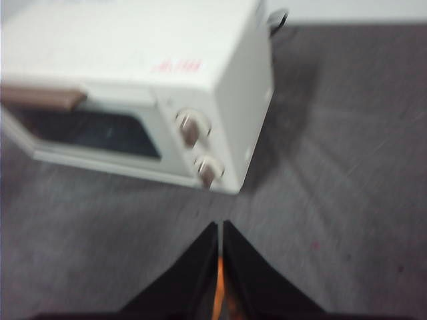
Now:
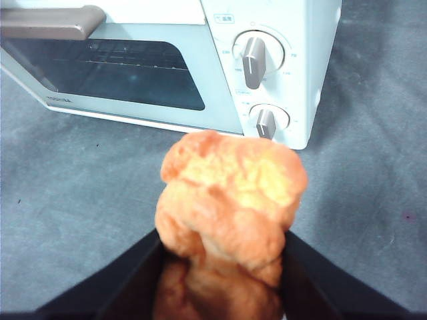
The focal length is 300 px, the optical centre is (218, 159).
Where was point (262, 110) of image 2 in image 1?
[203, 160]
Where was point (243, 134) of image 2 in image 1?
[193, 179]
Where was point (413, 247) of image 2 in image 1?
[316, 269]
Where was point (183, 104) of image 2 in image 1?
[146, 154]
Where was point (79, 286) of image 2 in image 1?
on the gripper
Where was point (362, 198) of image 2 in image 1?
[282, 231]
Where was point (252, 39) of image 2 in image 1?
[187, 114]
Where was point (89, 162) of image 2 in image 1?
[64, 200]
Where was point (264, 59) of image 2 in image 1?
[197, 127]
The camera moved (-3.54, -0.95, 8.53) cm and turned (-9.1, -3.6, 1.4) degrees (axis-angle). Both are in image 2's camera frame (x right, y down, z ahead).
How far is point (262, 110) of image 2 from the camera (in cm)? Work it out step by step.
In image 1: (203, 160)
Lens distortion: small
With the camera's turn undone = (203, 160) rotated by (9.1, 3.6, -1.4) degrees = (221, 112)
Parallax in x = 221 - 262 = -41 px
Pixels from centre = 221 - 218 = 3 px
Depth = (focal length * move right - pixels from centre * move ahead) / parallax = (300 * (-3.54) - 3 * 8.53) / (-41) = (-1062 - 25.59) / (-41) = -1087.59 / (-41) = 26.5 cm
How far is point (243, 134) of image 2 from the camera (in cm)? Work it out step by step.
In image 1: (193, 179)
Lens distortion: small
With the camera's turn undone = (193, 179) rotated by (9.1, 3.6, -1.4) degrees = (212, 132)
Parallax in x = 212 - 243 = -31 px
Pixels from centre = 212 - 218 = -6 px
Depth = (focal length * move right - pixels from centre * move ahead) / parallax = (300 * (-3.54) - (-6) * 8.53) / (-31) = (-1062 - (-51.18)) / (-31) = -1010.82 / (-31) = 32.6 cm
